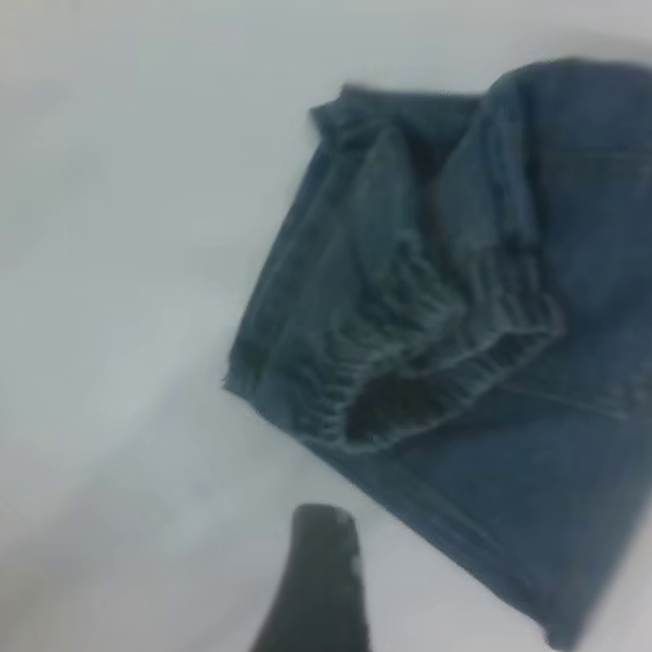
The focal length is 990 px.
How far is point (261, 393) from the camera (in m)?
0.545
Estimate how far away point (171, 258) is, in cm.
62.2
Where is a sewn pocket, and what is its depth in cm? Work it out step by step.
Pixel: (646, 233)
Edge pixels: (613, 415), (648, 156)
Span in pixels = sqrt((648 - 613)^2 + (415 - 156)^2) = 261 px
Real span: about 11.8 cm
Distance = focal length * real span / span in pixels = 990 * 11.8 / 261 = 44.8 cm
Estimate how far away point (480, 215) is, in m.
0.475
